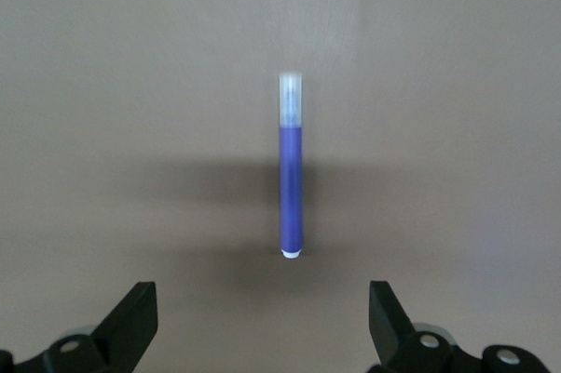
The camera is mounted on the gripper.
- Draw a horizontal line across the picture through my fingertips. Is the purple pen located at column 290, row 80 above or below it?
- Above
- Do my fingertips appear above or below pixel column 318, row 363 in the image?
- Above
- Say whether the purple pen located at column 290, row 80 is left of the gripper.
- No
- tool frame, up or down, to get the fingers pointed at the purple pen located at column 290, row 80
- Up
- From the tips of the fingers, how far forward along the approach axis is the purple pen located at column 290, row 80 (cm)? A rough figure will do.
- Approx. 10 centimeters
